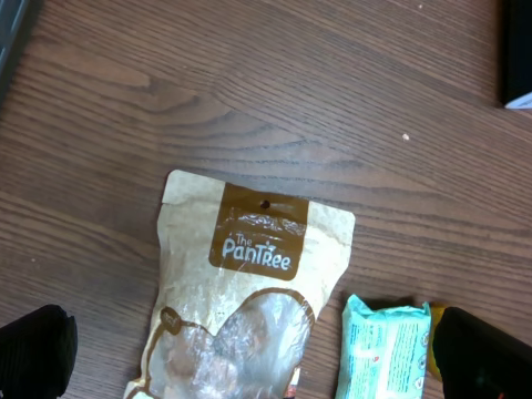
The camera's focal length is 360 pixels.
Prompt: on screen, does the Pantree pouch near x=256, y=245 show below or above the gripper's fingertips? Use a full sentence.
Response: The Pantree pouch near x=256, y=245 appears above the gripper's fingertips in the image.

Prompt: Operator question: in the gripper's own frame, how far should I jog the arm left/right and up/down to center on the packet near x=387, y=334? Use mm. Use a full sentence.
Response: The in-plane displacement from the gripper axis to the packet near x=387, y=334 amounts to 116 mm right and 152 mm down.

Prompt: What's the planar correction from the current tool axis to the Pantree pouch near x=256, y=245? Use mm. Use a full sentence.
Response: The sideways and vertical offset from the gripper's axis to the Pantree pouch near x=256, y=245 is 10 mm right and 77 mm down.

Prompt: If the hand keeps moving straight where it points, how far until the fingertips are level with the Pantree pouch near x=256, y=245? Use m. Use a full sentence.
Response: Only counting the approach direction, the Pantree pouch near x=256, y=245 is forward of the fingertip plane by 0.157 m.

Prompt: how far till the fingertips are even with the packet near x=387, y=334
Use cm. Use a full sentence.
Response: The fingertips would come level with the packet near x=387, y=334 after a forward move of 14.2 cm.

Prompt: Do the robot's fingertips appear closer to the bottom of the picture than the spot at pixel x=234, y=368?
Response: No.

